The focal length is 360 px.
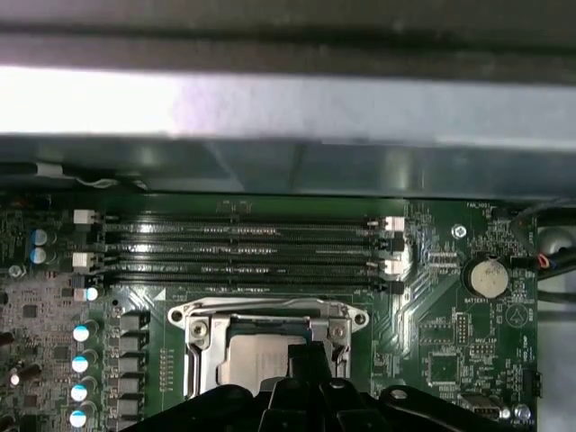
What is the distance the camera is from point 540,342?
0.203m

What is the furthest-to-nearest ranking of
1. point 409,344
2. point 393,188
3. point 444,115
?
1. point 409,344
2. point 393,188
3. point 444,115

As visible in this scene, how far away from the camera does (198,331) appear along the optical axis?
0.581ft

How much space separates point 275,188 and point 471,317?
0.406ft

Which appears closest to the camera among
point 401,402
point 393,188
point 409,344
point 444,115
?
point 444,115

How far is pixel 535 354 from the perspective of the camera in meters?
0.188

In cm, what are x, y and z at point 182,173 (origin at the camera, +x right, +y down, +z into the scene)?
(-4.0, -1.8, 13.6)

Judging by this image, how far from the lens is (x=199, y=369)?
0.582ft

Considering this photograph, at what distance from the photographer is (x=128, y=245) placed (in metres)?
0.180

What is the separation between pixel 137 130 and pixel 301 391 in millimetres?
95

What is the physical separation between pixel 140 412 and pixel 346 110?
0.197 metres

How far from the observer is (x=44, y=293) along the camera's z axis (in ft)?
0.591

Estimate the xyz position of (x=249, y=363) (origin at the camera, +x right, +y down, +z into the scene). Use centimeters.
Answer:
(-1.8, 7.0, 17.5)

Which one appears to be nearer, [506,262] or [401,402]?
[401,402]

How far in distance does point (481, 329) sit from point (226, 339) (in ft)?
0.438

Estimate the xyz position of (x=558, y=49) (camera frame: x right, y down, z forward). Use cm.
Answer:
(2.8, -1.8, 3.7)

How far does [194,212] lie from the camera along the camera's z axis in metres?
0.183

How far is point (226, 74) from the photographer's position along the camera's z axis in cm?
3.6

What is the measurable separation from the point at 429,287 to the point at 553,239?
0.085m

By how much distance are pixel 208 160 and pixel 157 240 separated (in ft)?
0.291

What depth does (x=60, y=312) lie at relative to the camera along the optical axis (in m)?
0.180

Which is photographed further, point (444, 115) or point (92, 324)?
point (92, 324)

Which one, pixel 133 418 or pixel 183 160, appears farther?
pixel 133 418
